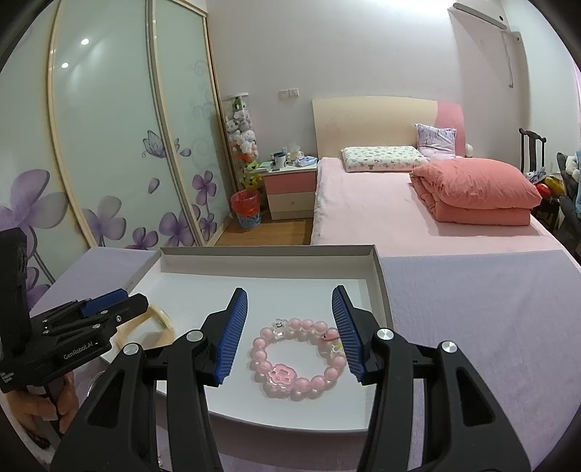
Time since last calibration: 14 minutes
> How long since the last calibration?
The last calibration was 14 minutes ago.
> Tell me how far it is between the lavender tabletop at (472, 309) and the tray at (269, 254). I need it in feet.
Approx. 0.9 ft
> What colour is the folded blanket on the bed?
The folded blanket is coral pink.
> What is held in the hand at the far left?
A black camera.
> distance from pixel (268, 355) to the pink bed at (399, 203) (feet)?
Approx. 3.6 ft
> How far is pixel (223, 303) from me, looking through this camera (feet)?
Approx. 0.8 ft
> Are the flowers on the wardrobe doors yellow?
No, they're purple.
